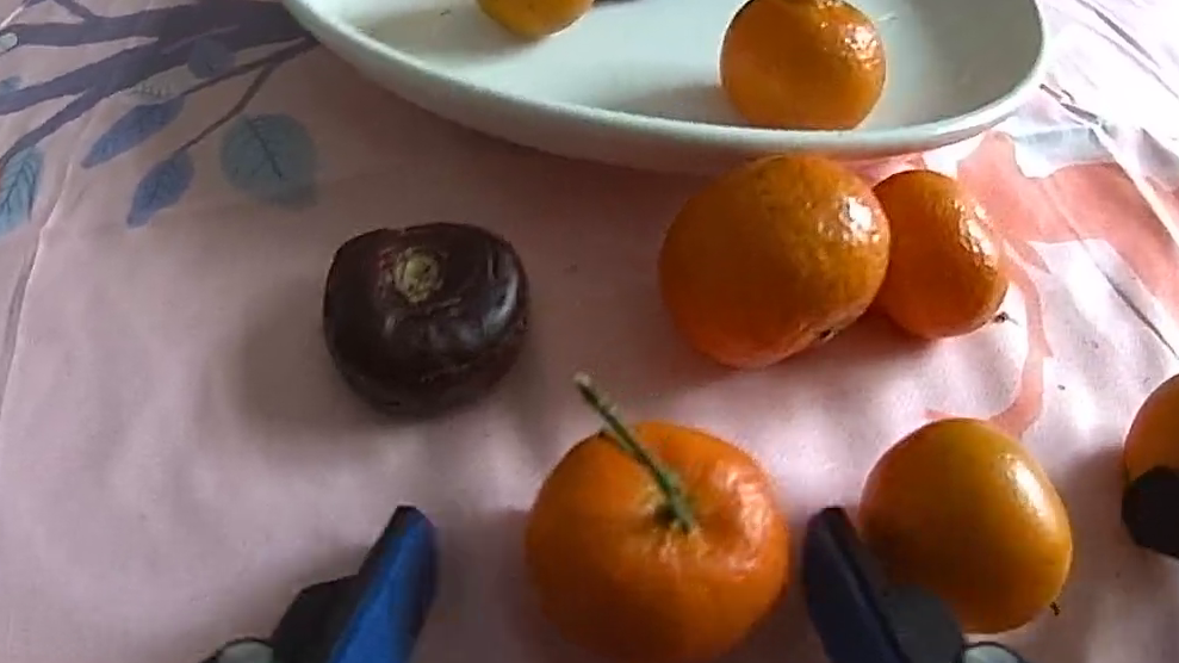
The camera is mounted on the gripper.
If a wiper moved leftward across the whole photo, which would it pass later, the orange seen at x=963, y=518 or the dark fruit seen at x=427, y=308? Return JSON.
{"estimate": "the dark fruit"}
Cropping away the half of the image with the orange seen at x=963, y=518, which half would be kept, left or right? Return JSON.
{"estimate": "left"}
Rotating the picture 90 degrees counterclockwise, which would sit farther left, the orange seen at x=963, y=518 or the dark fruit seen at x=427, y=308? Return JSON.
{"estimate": "the dark fruit"}
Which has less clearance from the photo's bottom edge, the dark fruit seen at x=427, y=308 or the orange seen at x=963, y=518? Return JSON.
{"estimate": "the orange"}
